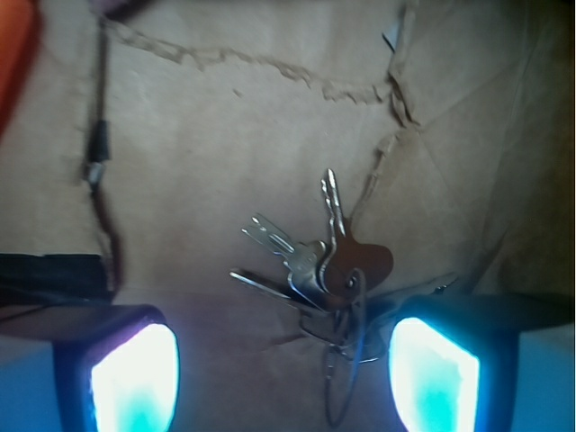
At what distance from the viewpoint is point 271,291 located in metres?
0.120

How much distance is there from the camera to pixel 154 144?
0.103 m

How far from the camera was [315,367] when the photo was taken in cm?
11.3

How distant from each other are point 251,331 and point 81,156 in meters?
0.090

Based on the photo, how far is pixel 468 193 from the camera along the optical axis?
11.7cm

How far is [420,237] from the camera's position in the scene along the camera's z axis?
121 mm

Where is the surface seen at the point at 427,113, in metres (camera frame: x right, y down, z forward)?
(0.058, -0.040, 0.109)

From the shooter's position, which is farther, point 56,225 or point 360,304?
point 360,304

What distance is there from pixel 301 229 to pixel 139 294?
0.226 ft

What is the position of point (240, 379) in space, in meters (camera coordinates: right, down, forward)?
(-0.012, 0.059, 0.109)

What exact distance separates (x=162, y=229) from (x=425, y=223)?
0.104 metres

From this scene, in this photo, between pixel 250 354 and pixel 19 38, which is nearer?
pixel 19 38

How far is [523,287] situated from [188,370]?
0.129 m

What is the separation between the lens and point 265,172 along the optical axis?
0.110 m

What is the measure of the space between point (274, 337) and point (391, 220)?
6.7cm

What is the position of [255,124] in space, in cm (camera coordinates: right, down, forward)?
(-0.7, -3.4, 10.6)

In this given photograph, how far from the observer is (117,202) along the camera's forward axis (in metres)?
0.106

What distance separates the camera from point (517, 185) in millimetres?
112

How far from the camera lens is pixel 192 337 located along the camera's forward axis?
11.7 centimetres

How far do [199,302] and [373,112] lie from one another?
0.099m

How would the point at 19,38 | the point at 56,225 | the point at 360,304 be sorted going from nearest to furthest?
the point at 19,38 < the point at 56,225 < the point at 360,304

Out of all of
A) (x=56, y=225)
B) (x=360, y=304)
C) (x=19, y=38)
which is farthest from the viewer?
(x=360, y=304)
